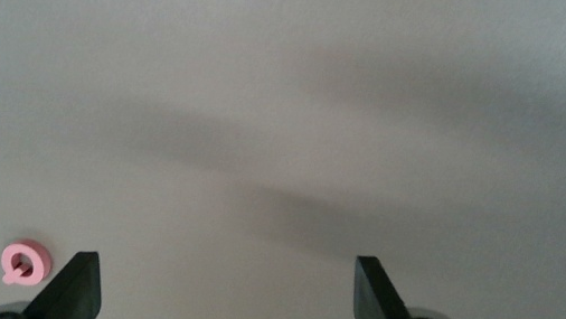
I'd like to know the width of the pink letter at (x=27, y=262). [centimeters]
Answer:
About 3.5 cm.
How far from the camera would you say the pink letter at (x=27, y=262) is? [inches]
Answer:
About 12.0 in.
